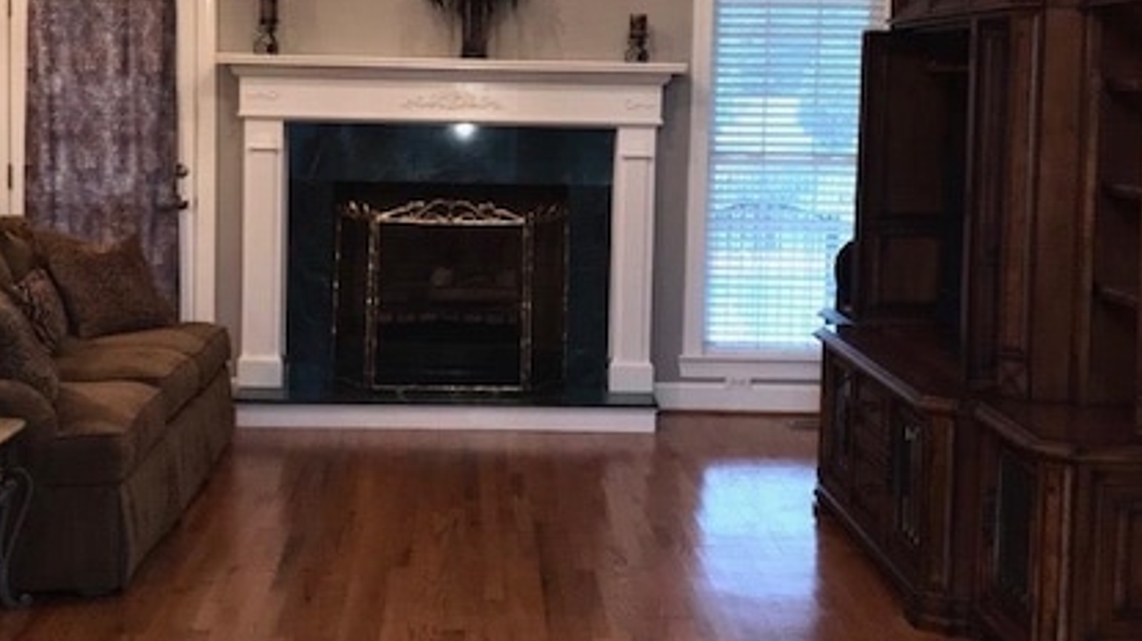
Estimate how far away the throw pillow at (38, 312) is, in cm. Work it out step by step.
Opposite edges: (21, 277), (65, 346)
Actual size ≈ 30.1 cm
Apparent size = √((65 − 21)² + (346 − 277)²) = 82 px
Focal length ≈ 1840 px
Depth = focal length × actual size / apparent size = 1840 × 30.1 / 82 = 675.4 cm
